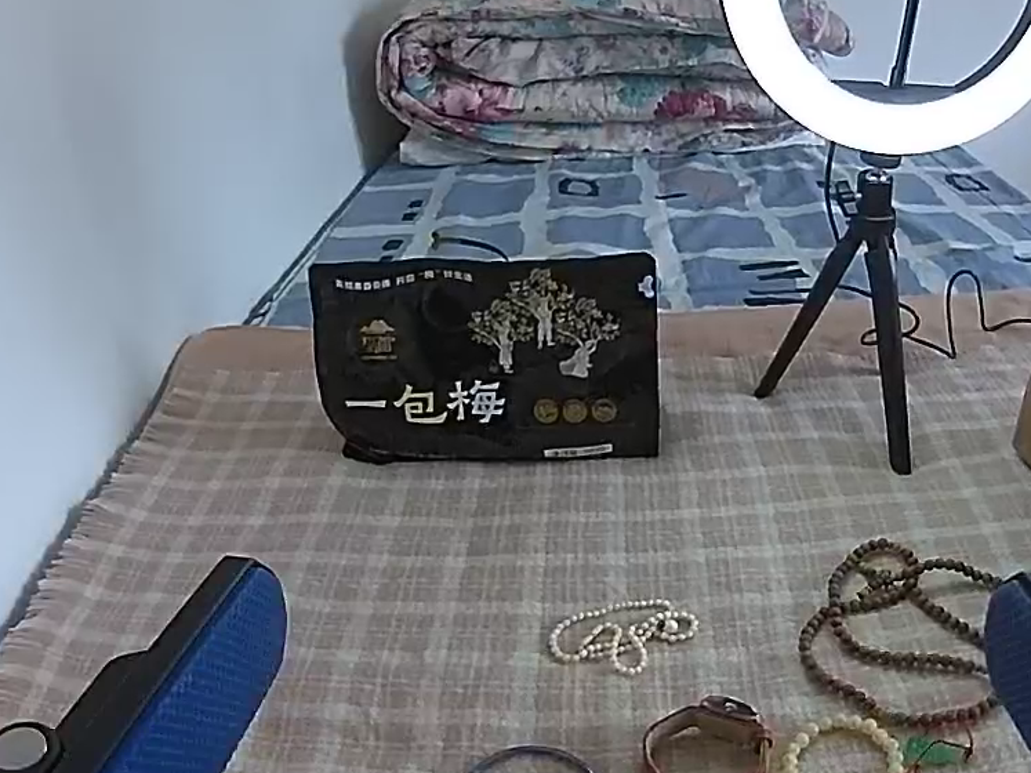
If you covered the half of the photo that does show the red-strap watch, which half would stay visible, right or left?
A. left B. right
A
Suppose the planner mirrors the frame horizontally. Which side, right or left, holds the red-strap watch?
A. right B. left
B
